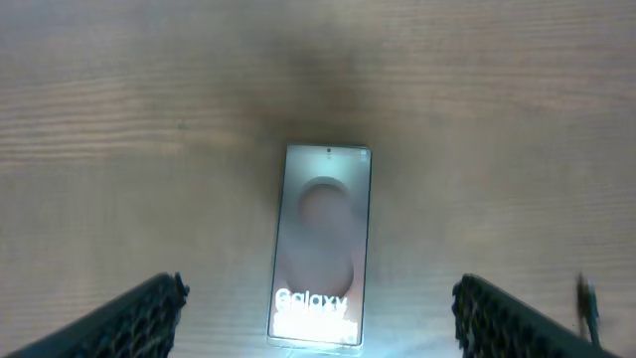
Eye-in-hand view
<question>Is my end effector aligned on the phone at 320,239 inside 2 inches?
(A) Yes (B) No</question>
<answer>B</answer>
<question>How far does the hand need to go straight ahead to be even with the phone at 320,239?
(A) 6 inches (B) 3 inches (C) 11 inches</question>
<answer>A</answer>
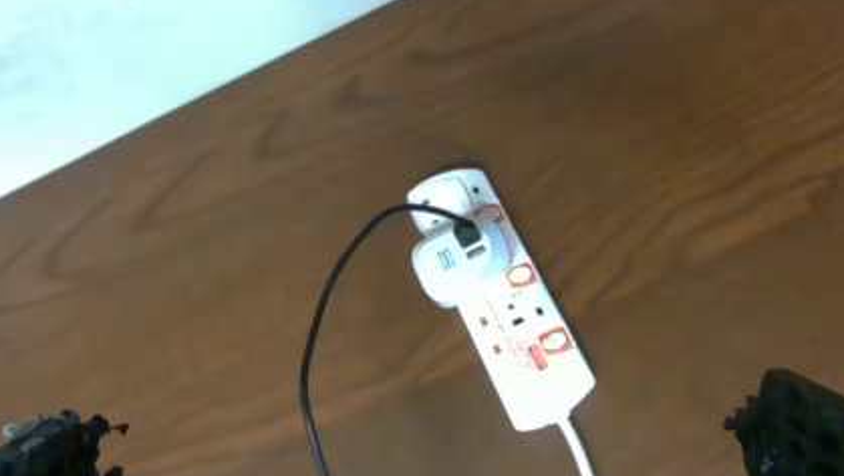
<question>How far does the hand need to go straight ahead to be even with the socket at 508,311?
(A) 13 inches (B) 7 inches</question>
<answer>A</answer>
